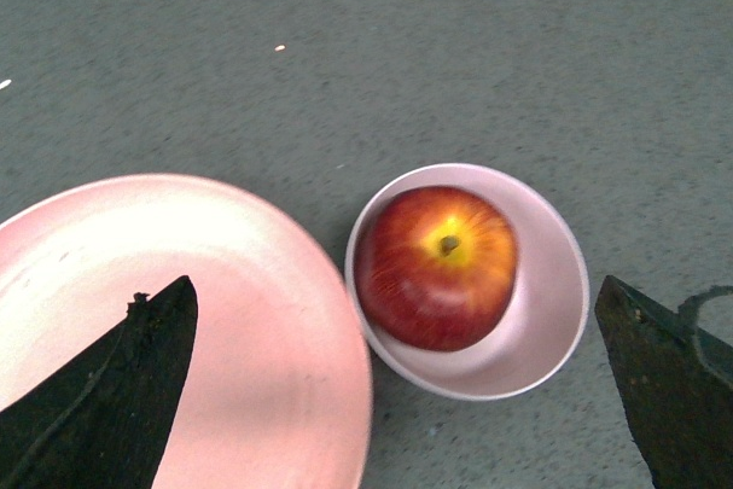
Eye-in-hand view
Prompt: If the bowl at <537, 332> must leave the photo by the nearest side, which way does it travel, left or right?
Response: Right.

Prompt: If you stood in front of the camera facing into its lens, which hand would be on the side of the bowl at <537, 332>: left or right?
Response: Left.

